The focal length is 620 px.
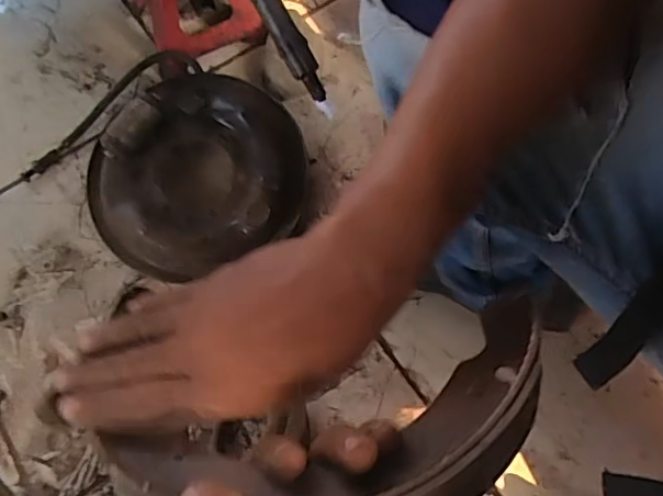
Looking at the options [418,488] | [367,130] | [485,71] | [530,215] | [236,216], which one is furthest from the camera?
[367,130]

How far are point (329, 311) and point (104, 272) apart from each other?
559 mm

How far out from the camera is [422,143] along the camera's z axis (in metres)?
0.275

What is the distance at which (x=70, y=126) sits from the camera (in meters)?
0.850

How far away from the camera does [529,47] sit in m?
0.272

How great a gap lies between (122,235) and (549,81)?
0.588 metres

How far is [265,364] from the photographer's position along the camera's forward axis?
27.7 centimetres

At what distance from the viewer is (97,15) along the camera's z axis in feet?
2.968

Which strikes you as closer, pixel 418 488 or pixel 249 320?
pixel 418 488

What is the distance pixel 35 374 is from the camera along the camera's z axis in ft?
2.342

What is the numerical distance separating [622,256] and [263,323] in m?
0.228

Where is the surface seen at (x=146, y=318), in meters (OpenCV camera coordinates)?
(-0.096, 0.037, 0.319)

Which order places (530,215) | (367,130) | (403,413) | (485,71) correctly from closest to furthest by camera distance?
(485,71) → (530,215) → (403,413) → (367,130)

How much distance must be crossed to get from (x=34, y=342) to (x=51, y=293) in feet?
0.203

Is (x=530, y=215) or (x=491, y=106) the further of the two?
(x=530, y=215)

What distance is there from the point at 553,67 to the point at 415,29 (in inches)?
3.58

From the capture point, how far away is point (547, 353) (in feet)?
2.272

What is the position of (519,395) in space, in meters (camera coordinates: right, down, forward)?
(0.079, 0.062, 0.258)

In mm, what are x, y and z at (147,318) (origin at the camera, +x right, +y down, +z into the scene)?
(-95, 37, 318)

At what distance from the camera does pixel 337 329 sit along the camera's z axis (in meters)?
0.276

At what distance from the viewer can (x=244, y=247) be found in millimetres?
778

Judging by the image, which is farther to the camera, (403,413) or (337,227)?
(403,413)

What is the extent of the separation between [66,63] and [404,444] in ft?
2.682
